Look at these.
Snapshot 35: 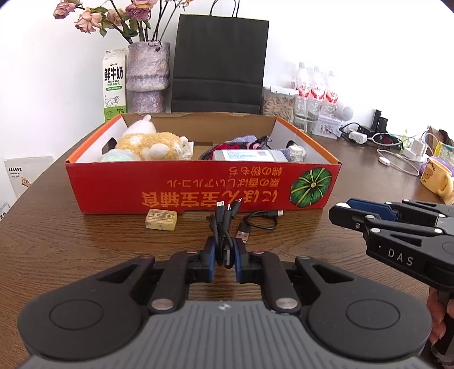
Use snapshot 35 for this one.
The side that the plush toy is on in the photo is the left.
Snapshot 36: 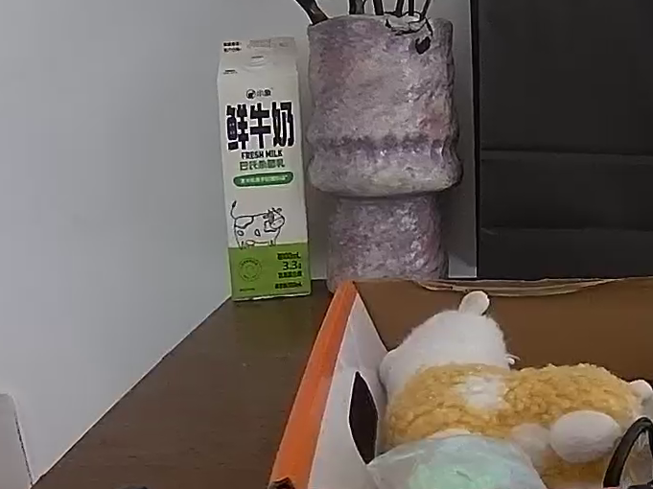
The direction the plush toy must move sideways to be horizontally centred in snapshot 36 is left.
